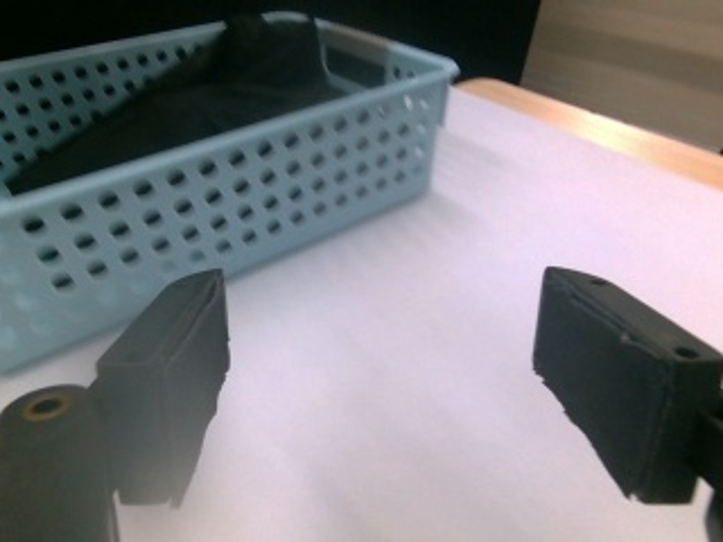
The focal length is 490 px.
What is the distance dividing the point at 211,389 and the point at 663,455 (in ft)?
0.238

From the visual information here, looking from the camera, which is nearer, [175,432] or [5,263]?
[175,432]

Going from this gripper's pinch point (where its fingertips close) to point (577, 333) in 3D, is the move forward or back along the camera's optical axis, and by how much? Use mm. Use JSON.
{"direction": "back", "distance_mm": 24}

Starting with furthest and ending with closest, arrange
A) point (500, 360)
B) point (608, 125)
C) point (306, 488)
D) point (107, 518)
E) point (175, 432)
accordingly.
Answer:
1. point (608, 125)
2. point (500, 360)
3. point (306, 488)
4. point (175, 432)
5. point (107, 518)

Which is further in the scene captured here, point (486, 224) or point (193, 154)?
point (486, 224)

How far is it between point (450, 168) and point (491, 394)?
19.7 cm

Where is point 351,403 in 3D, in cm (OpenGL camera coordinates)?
(-0.5, -5.7, -21.1)

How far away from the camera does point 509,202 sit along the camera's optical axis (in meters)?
0.329

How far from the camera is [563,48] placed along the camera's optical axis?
1.404 meters

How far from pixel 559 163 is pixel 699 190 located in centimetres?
9.0

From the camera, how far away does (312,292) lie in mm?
263

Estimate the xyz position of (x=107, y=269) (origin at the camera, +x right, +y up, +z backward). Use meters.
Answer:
(-0.116, 0.001, -0.219)

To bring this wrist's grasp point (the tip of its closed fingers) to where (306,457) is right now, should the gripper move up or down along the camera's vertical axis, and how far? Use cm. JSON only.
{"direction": "down", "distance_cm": 6.7}

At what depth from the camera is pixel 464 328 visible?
0.799 feet

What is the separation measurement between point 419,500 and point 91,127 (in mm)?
336

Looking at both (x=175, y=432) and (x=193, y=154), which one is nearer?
(x=175, y=432)

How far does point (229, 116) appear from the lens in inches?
13.64

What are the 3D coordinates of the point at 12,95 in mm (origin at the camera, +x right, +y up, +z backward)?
(-242, 121, -326)

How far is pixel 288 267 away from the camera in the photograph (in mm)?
279

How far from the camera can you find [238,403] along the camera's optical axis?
21.1 centimetres

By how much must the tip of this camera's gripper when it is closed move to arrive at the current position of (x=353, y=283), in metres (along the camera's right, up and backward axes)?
(-0.008, 0.000, -0.157)

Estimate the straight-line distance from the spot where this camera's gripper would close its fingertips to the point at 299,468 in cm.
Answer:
10.7

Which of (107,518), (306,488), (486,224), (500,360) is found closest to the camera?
(107,518)

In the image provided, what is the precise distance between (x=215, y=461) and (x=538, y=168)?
295mm

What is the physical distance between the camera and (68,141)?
347 mm

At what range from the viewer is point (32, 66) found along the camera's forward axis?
325 millimetres

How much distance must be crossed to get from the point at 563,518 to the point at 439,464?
0.150 ft
